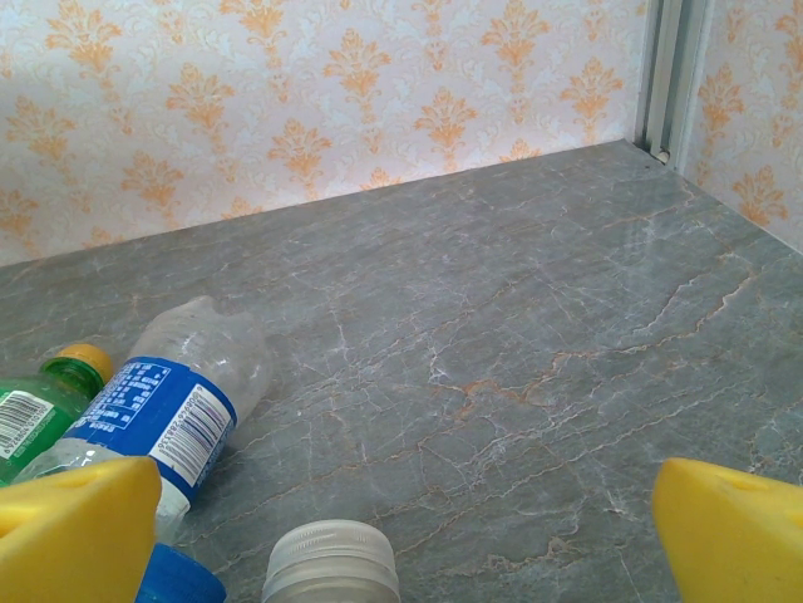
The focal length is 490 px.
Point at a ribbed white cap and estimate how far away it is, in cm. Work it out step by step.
Position in the image: (330, 560)
Edges: (270, 561), (392, 560)
Size in the image = √((392 − 270)² + (561 − 560)²) = 122 px
Real size ≈ 3.7 cm
Distance = focal length × real size ÷ size in the image = 490 × 3.7 ÷ 122 = 14.9 cm
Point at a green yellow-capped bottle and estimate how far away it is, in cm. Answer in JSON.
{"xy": [31, 408], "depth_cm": 20.6}
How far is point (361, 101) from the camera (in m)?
0.448
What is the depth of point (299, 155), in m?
0.468
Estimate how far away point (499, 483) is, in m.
0.199
